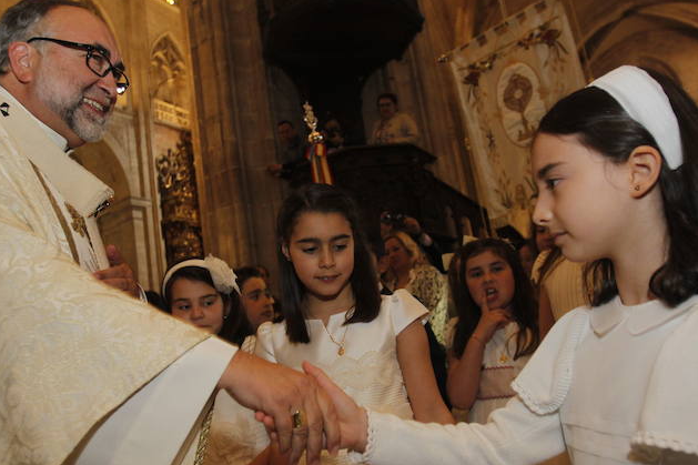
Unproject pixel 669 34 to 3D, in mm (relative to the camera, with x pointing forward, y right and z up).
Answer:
(19622, 9867, 6064)

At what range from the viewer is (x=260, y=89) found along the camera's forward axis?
7.48 meters

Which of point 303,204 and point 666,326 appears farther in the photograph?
point 303,204

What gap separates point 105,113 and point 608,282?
163 centimetres

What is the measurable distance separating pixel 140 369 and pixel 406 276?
372 cm

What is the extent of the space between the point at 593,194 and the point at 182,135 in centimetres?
2058

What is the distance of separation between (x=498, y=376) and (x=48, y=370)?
2122 mm

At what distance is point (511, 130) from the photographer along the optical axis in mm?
6611

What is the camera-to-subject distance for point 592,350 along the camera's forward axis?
52.2 inches

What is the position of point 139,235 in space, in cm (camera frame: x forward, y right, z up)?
(1786, -613, -11)

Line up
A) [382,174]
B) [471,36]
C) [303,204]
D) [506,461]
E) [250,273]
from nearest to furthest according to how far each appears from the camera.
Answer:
[506,461] < [303,204] < [250,273] < [382,174] < [471,36]

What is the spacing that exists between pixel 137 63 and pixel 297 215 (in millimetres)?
18258

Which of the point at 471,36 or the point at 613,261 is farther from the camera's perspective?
the point at 471,36

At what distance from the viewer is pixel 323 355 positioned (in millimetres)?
2197

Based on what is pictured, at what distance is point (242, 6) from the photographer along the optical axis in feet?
25.4

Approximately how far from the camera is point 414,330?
2.18m

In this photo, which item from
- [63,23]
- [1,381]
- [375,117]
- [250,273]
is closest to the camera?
[1,381]

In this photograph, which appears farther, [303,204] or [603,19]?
[603,19]

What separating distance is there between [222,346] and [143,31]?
66.2 feet

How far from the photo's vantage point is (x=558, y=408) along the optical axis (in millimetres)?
1362

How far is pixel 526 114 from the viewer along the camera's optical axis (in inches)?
252

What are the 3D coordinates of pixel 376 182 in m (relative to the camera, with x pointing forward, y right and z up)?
(6.35, 0.28, 0.51)

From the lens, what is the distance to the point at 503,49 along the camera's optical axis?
6.74 meters
